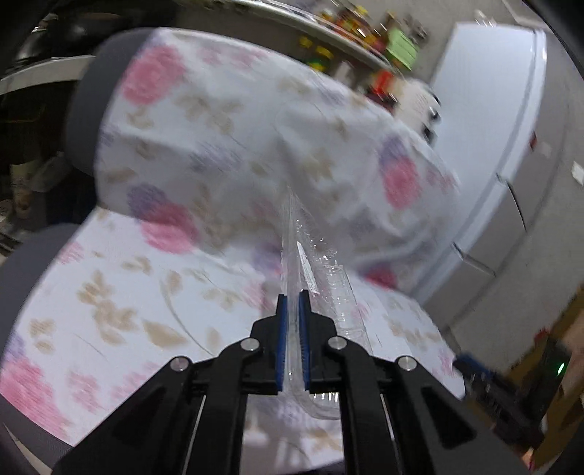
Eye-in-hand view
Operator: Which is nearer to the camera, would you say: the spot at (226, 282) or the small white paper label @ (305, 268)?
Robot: the small white paper label @ (305, 268)
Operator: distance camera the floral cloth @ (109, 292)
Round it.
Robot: 21 centimeters
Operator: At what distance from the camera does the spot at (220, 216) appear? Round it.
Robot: 34 centimeters
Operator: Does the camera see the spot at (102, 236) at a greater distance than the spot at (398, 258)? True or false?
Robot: false
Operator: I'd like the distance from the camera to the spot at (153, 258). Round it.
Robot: 29 centimeters
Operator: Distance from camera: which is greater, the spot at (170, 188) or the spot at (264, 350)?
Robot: the spot at (170, 188)
